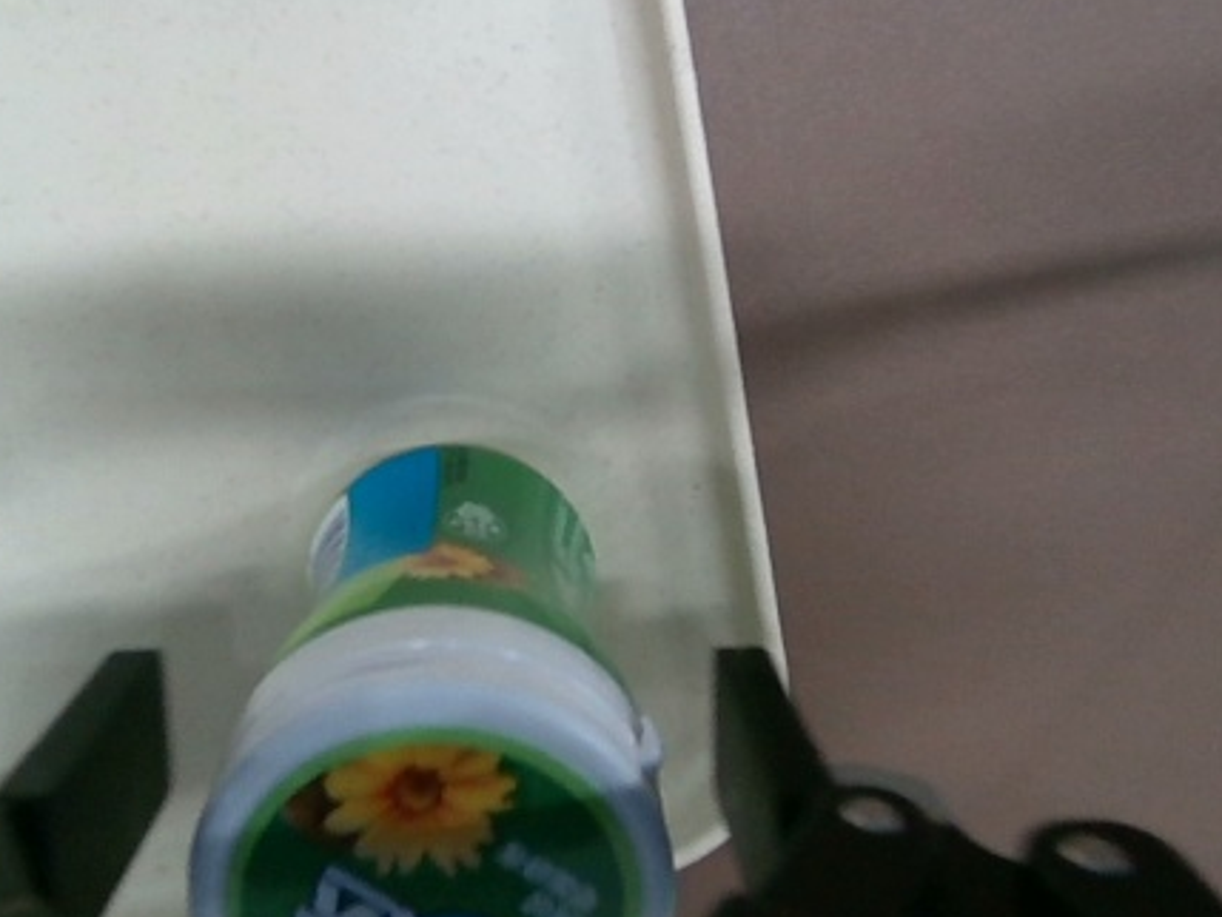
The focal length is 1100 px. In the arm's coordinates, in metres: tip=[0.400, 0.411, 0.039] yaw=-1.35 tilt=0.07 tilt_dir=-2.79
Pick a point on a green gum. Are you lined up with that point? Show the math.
Green gum: pixel (442, 753)
Where the gripper would land: (447, 674)
Gap right in the image ≈ 0.002 m
Gap up in the image ≈ 0.014 m (measured in the arm's xy plane; from this camera angle, the point appears below the landing spot)
Image right, in the arm's axes = (cos(yaw), sin(yaw)) = (cos(-1.35), sin(-1.35)) = (0.219, -0.976)
Image up, in the arm's axes = (-sin(yaw), cos(yaw)) = (0.976, 0.219)
Move = gap right × image right + gap up × image up = 0.002 × (0.219, -0.976) + 0.014 × (0.976, 0.219) = (0.014, 0.001) m
New position = tip + move = (0.400, 0.411) + (0.014, 0.001) = (0.414, 0.412) m
Distance to move = √(0.014² + 0.001²) = 0.014 m
Lined up (within 0.02 m)? 0.014 < 0.02, so yes
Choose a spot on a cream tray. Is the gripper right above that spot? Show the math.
Cream tray: pixel (163, 44)
Where the gripper would land: (447, 674)
Gap right in the image ≈ -0.047 m
Gap up in the image ≈ 0.089 m
Image right, in the arm's axes = (cos(yaw), sin(yaw)) = (cos(-1.35), sin(-1.35)) = (0.219, -0.976)
Image up, in the arm's axes = (-sin(yaw), cos(yaw)) = (0.976, 0.219)
Move = gap right × image right + gap up × image up = -0.047 × (0.219, -0.976) + 0.089 × (0.976, 0.219) = (0.077, 0.065) m
New position = tip + move = (0.400, 0.411) + (0.077, 0.065) = (0.477, 0.476) m
Distance to move = √(0.077² + 0.065²) = 0.101 m
Lined up (within 0.02 m)? 0.101 ≥ 0.02, so no
